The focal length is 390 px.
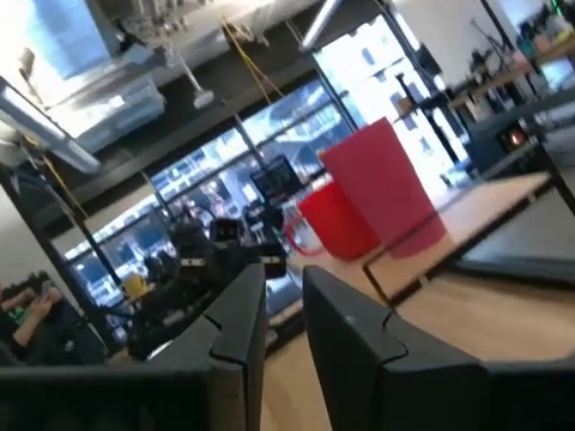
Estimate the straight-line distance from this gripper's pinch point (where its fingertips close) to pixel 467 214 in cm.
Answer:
33.1

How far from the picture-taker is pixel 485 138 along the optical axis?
133.44 inches

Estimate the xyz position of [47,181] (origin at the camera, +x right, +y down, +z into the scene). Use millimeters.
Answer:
(-1550, -220, 2389)

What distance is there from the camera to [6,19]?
83.20 inches

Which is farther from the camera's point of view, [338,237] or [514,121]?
[514,121]

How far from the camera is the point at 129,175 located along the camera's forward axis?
13.031 feet

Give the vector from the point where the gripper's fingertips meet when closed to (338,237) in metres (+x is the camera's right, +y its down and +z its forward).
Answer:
(0.057, 0.008, 0.358)

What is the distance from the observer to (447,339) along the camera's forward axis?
0.494 metres

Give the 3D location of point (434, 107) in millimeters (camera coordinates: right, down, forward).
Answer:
(1443, -1074, 3975)

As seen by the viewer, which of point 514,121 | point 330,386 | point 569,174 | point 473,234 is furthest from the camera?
point 514,121

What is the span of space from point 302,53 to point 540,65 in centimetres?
227.4

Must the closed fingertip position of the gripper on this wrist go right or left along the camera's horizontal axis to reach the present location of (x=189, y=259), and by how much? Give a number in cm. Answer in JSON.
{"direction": "left", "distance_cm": 15.5}

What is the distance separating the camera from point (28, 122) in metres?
2.488

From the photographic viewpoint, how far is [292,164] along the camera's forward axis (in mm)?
4274

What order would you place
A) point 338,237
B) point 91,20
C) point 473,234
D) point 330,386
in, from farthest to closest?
point 91,20 > point 338,237 > point 473,234 > point 330,386

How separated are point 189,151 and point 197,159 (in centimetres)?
11.7

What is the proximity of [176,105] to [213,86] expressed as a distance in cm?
45.4

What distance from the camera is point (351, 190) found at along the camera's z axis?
1.283ft

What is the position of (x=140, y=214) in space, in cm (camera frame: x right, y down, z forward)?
(-153.8, -0.6, 397.4)

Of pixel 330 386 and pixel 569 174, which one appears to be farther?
pixel 569 174

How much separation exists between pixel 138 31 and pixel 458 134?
3057 millimetres

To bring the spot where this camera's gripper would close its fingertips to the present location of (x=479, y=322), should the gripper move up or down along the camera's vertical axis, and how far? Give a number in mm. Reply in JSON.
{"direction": "down", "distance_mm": 111}

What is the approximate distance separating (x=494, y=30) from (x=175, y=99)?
118.44 inches

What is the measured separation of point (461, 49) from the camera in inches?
140.01

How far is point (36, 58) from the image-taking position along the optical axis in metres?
2.638

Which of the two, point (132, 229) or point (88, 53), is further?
point (132, 229)

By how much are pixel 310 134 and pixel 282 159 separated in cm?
42.4
